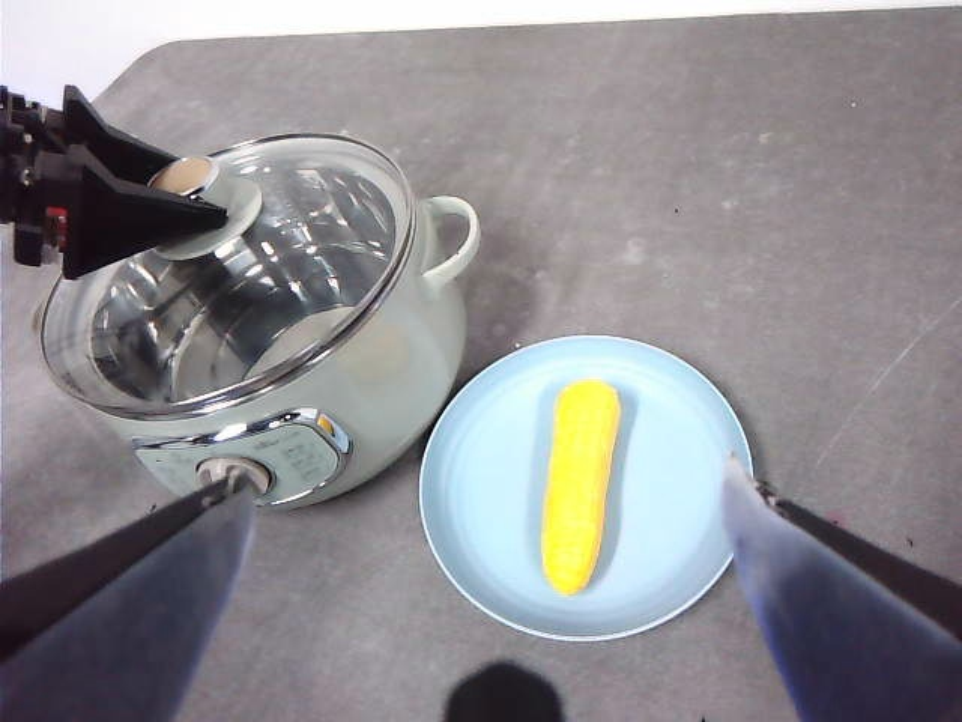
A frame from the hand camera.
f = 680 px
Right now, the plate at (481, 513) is 30 centimetres from the gripper tips.
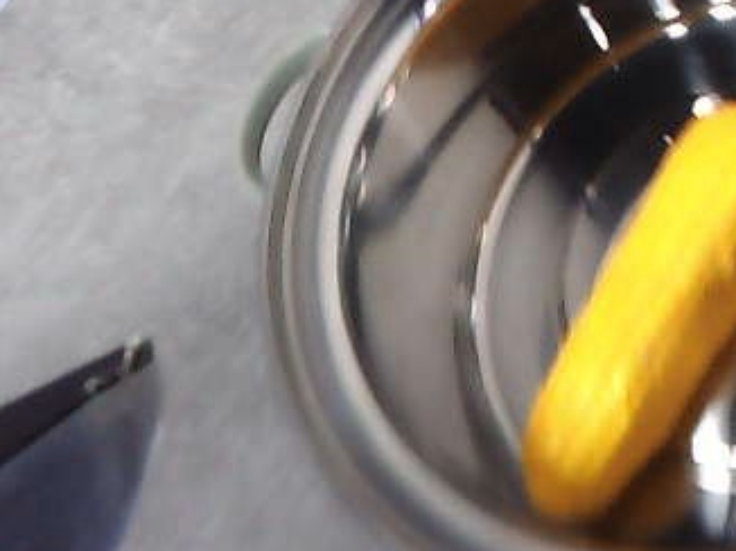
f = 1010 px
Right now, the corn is 15 centimetres from the gripper tips.
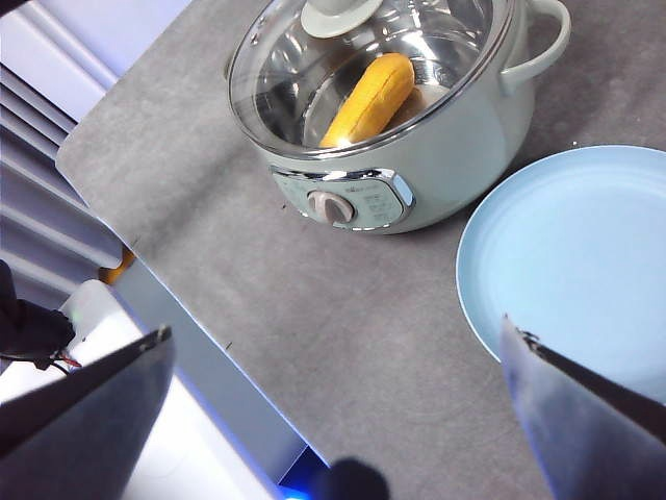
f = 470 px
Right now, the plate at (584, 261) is 29 centimetres from the gripper tips.
